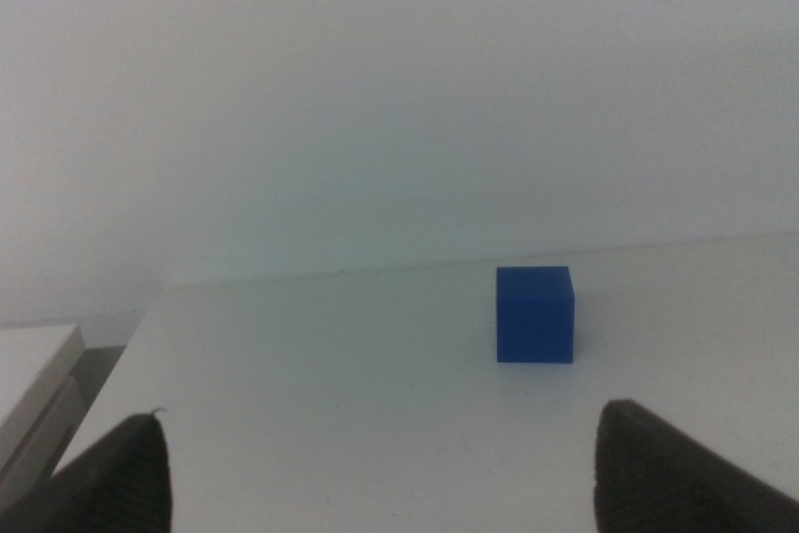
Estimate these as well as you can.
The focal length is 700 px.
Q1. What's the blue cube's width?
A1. 0.050m

